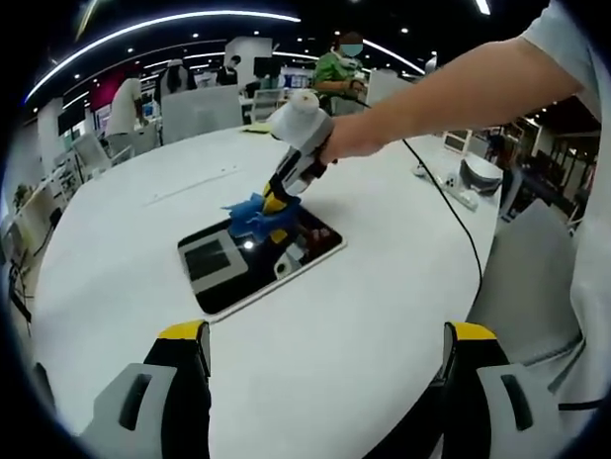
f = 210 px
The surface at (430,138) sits one hundred twenty-two centimetres from the camera.
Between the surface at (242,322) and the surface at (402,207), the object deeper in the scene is the surface at (402,207).
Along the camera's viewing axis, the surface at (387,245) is thirty-two centimetres out.
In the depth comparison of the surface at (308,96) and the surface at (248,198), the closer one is the surface at (308,96).
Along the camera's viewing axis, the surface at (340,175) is fifty-two centimetres out.
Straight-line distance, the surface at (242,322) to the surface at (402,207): thirty-eight centimetres.
